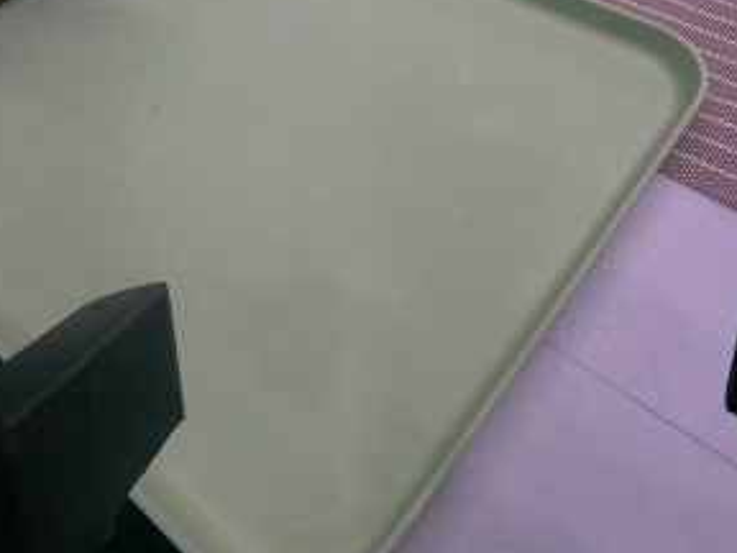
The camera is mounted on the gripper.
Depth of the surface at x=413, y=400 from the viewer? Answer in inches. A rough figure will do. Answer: 7
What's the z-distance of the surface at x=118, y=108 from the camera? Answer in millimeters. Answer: 259
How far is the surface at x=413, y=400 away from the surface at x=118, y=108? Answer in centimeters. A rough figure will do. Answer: 19
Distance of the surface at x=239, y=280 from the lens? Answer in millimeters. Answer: 207
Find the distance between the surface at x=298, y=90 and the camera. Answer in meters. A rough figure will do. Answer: 0.25
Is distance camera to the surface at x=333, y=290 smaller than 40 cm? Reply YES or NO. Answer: YES
